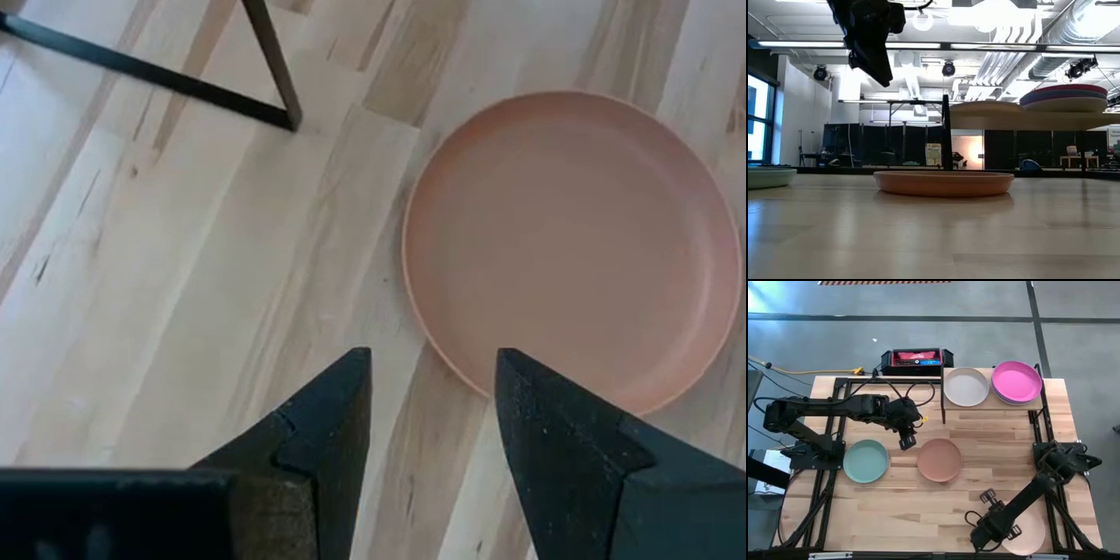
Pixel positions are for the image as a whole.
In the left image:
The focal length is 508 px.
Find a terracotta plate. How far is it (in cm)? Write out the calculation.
Position in the image: (573, 250)
Edges: (403, 229), (742, 268)
Apparent size = sqrt((742 - 403)**2 + (268 - 229)**2) = 341 px
Actual size ~ 19.4 cm
Depth = focal length * actual size / apparent size = 508 * 19.4 / 341 = 28.9 cm
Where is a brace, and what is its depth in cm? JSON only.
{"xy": [273, 68], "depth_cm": 22.7}
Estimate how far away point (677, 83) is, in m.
0.32
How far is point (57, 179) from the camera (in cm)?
28.4
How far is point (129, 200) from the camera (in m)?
0.28
